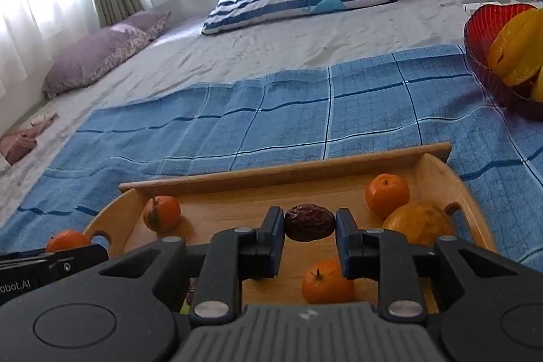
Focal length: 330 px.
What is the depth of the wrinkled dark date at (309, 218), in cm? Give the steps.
Physical span ≈ 1.7 cm
Opposite edges: (309, 203), (309, 242)
Span in the image = 242 − 203 = 39 px
Depth = focal length × physical span ÷ span in the image = 330 × 1.7 ÷ 39 = 14.4 cm
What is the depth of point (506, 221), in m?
0.23
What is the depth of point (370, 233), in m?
0.10
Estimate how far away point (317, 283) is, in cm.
20.0
